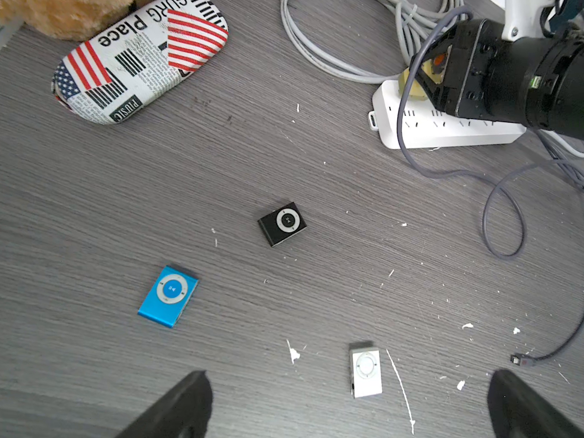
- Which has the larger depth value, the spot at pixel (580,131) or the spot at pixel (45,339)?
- the spot at pixel (45,339)
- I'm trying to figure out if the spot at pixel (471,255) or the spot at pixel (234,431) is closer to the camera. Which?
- the spot at pixel (234,431)
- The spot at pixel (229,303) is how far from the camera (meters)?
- 0.274m
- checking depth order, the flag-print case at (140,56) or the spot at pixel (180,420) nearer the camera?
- the spot at pixel (180,420)
